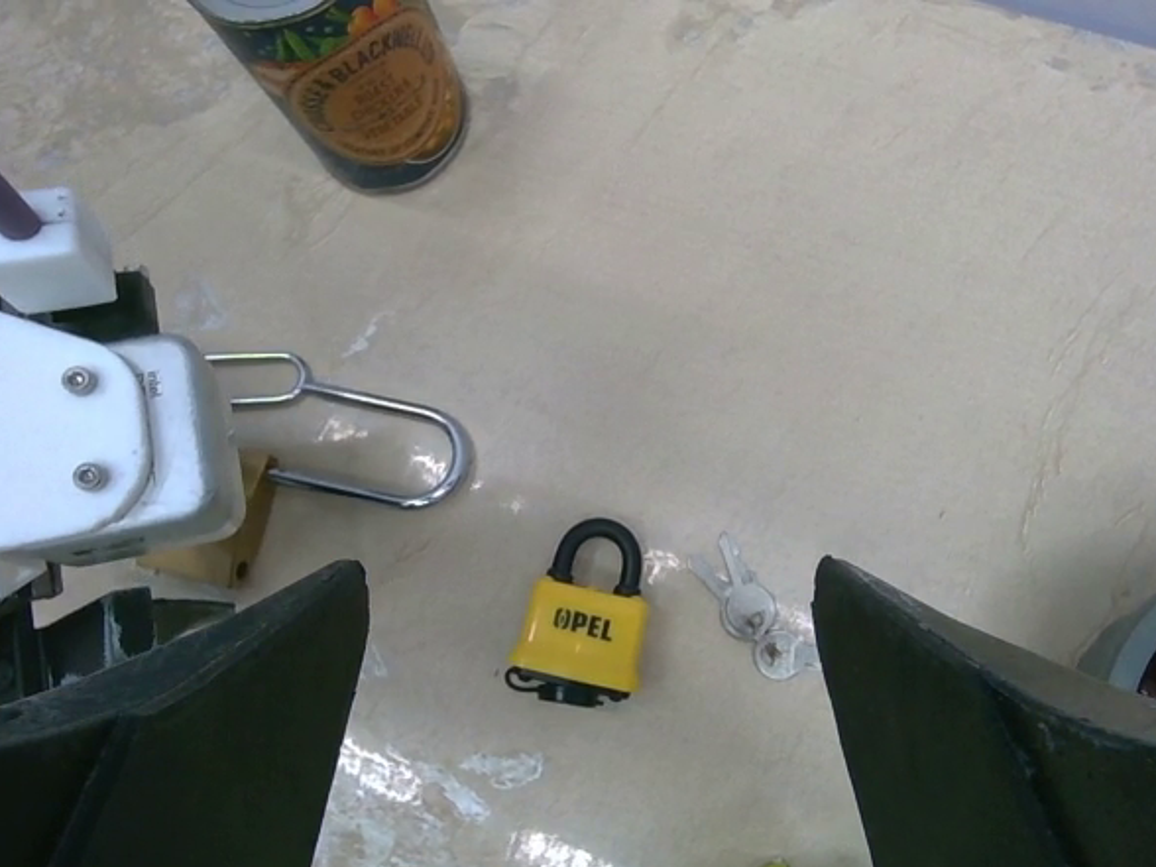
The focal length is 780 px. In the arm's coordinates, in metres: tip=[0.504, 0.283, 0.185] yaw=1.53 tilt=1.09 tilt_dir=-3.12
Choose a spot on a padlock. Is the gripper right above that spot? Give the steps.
Padlock: at (577, 653)
Where the gripper would land: (632, 612)
Error right in the picture: about -0.020 m
Error up in the picture: about -0.015 m
Picture right, in the arm's axes = (cos(yaw), sin(yaw)) = (cos(1.53), sin(1.53)) = (0.041, 0.999)
Picture up, in the arm's axes = (-sin(yaw), cos(yaw)) = (-0.999, 0.041)
Move = error right * picture right + error up * picture up = -0.020 * (0.041, 0.999) + (-0.015) * (-0.999, 0.041) = (0.014, -0.021) m
Target = tip + move = (0.504, 0.283) + (0.014, -0.021) = (0.518, 0.262) m
Length of the move = sqrt(0.014^2 + (-0.021)^2) = 0.025 m
Lined up (within 0.02 m)? 0.025 >= 0.02, so no
